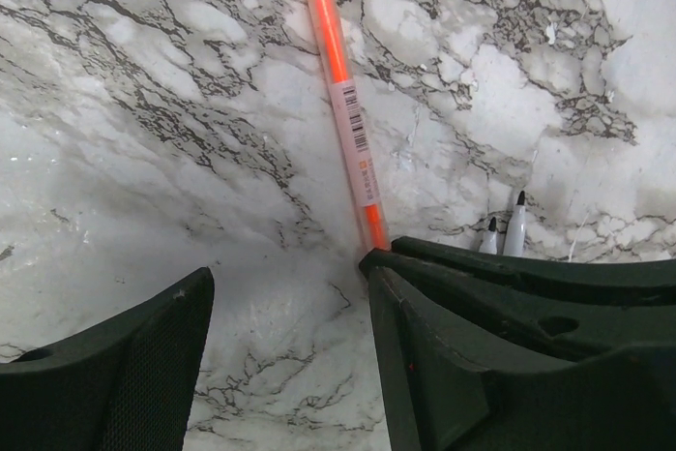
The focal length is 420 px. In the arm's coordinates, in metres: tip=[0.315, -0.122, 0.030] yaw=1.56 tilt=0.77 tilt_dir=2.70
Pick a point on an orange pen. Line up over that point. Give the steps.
Orange pen: at (342, 78)
Going straight down, the gripper lands at: (274, 262)
Offset right in the image ~ 0.026 m
Offset up in the image ~ 0.070 m
Image right, in the arm's axes = (cos(yaw), sin(yaw)) = (cos(1.56), sin(1.56)) = (0.011, 1.000)
Image up, in the arm's axes = (-sin(yaw), cos(yaw)) = (-1.000, 0.011)
Move = offset right * image right + offset up * image up = 0.026 * (0.011, 1.000) + 0.070 * (-1.000, 0.011) = (-0.070, 0.027) m
New position = tip + move = (0.315, -0.122) + (-0.070, 0.027) = (0.245, -0.095) m
Distance to move = sqrt((-0.070)**2 + 0.027**2) = 0.075 m
Lined up before moving (within 0.02 m)? 0.075 >= 0.02, so no
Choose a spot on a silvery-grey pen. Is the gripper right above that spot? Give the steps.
Silvery-grey pen: at (516, 227)
Going straight down, the gripper lands at: (274, 262)
Offset right in the image ~ 0.125 m
Offset up in the image ~ 0.005 m
Image right, in the arm's axes = (cos(yaw), sin(yaw)) = (cos(1.56), sin(1.56)) = (0.011, 1.000)
Image up, in the arm's axes = (-sin(yaw), cos(yaw)) = (-1.000, 0.011)
Move = offset right * image right + offset up * image up = 0.125 * (0.011, 1.000) + 0.005 * (-1.000, 0.011) = (-0.004, 0.125) m
New position = tip + move = (0.315, -0.122) + (-0.004, 0.125) = (0.311, 0.003) m
Distance to move = sqrt((-0.004)**2 + 0.125**2) = 0.125 m
Lined up (within 0.02 m)? 0.125 >= 0.02, so no
